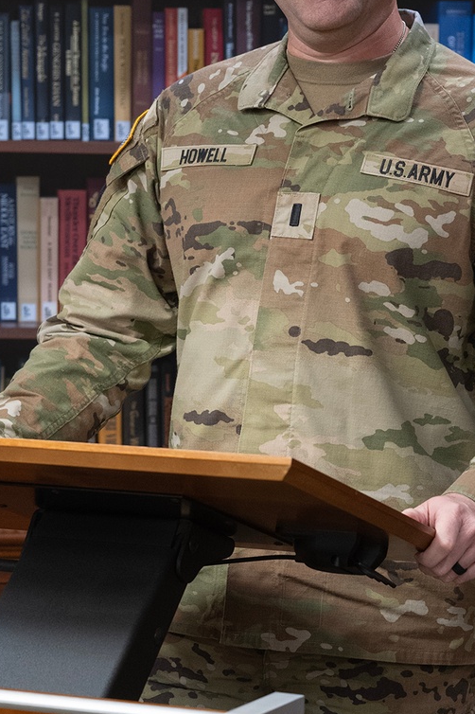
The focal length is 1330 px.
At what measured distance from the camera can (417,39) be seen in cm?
150

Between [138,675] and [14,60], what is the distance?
1772mm

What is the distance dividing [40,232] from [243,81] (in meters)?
1.09

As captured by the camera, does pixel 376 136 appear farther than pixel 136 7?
No

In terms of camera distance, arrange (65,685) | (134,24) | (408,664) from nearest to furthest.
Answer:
(65,685) → (408,664) → (134,24)

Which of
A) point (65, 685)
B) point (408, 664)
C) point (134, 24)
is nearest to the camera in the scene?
point (65, 685)

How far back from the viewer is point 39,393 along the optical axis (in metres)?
1.35

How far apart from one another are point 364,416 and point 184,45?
4.47ft

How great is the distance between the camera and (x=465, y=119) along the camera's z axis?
1421mm

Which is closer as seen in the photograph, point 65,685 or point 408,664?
point 65,685

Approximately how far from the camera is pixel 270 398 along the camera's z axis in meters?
1.40

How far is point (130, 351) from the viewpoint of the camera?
150cm

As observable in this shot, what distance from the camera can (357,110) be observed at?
4.74 ft

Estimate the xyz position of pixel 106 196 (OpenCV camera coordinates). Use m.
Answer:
(-0.16, -0.19, 1.59)

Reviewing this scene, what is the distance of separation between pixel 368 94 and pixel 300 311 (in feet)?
0.82

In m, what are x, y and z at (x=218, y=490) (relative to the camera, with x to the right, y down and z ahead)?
(-0.01, 0.08, 0.84)

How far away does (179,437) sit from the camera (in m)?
1.46

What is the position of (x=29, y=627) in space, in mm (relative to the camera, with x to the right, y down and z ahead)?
(-153, 199, 974)

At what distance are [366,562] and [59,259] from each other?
1670mm

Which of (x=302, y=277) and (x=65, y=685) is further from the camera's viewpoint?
(x=302, y=277)

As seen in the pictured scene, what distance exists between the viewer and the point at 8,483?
3.20 ft

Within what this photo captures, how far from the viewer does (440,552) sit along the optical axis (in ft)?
3.36

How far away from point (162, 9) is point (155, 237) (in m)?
1.26
